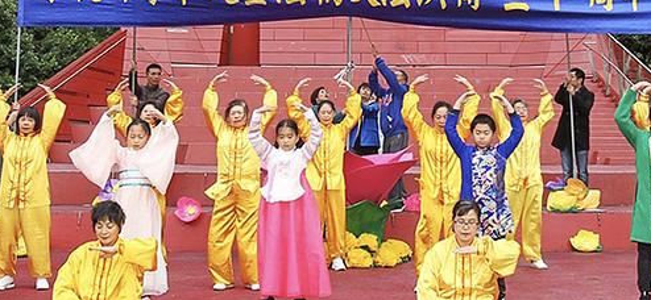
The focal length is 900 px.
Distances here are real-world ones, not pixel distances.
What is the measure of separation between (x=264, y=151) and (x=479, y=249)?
205cm

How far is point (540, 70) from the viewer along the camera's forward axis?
1444 centimetres

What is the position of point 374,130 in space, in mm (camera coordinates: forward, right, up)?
(9873, 550, 212)

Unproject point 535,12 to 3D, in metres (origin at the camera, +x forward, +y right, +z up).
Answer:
(7.82, 1.87, 1.23)

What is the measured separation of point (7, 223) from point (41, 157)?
590 millimetres

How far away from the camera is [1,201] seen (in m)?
7.53

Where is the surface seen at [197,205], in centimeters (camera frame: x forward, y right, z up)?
(1007, -140, -61)

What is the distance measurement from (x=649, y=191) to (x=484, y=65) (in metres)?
8.86

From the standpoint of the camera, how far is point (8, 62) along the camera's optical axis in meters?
18.6

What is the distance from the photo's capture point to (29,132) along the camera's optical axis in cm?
764

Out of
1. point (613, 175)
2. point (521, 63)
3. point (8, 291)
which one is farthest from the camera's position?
point (521, 63)

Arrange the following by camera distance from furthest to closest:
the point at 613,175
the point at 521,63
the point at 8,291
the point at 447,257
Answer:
the point at 521,63
the point at 613,175
the point at 8,291
the point at 447,257

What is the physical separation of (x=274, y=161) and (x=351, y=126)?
1.75 m

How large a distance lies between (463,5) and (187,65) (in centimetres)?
797

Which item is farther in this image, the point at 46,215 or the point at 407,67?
the point at 407,67

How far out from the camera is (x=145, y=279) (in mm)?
6709

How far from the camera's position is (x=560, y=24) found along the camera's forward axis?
7804mm

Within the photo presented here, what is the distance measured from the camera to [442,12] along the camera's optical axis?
7896 mm

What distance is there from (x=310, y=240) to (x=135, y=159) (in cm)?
157

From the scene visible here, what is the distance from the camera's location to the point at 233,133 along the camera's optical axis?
7.51 metres

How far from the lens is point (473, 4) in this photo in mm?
7851

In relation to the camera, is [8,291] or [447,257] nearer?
[447,257]
